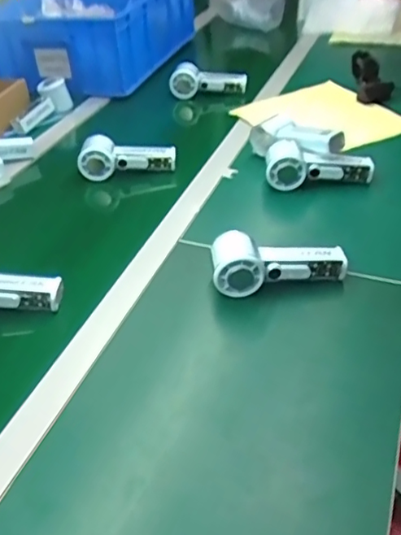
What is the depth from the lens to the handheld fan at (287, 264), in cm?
62.1
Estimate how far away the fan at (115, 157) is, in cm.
88.3
